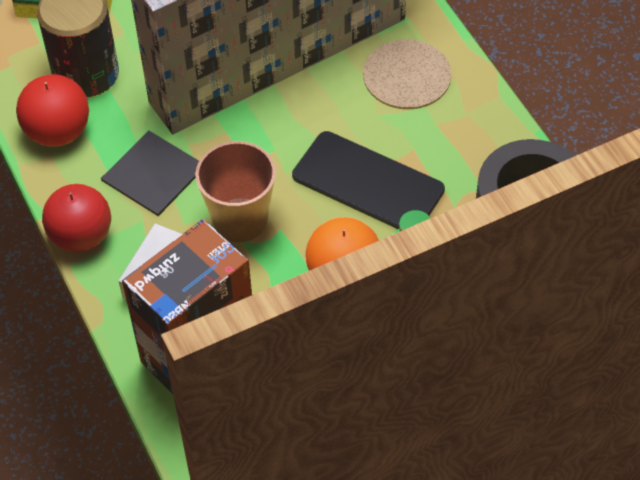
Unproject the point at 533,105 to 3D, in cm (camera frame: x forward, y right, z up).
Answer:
(273.7, 38.4, 24.2)

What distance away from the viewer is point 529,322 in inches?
43.46

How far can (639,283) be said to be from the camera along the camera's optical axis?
1142 mm

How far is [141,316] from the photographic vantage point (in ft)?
4.539

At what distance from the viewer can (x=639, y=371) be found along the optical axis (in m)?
1.284

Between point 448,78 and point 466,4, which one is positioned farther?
point 466,4

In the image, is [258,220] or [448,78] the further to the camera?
[448,78]

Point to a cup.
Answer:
[237, 183]

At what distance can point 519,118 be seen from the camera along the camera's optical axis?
164.8 cm

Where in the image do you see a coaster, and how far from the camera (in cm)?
(407, 74), 168.0 cm

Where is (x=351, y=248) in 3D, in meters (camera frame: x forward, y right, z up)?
(1.475, 0.031, -0.008)

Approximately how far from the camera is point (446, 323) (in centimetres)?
104.2

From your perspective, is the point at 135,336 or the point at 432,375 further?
the point at 135,336

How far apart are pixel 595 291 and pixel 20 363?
1.514 m

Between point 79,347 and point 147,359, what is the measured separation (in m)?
1.039

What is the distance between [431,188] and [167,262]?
0.342m

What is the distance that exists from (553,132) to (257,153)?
49.90 inches

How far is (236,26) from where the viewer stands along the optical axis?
1.568 m

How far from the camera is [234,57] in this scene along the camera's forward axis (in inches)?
63.14
